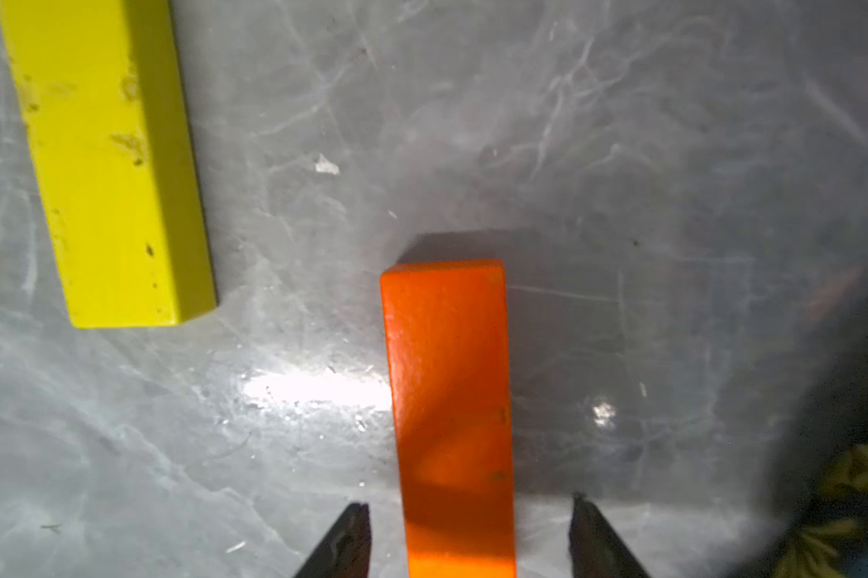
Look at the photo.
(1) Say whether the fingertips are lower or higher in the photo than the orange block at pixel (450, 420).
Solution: In the photo, the fingertips appear lower than the orange block at pixel (450, 420).
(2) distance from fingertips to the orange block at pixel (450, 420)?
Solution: 26 mm away.
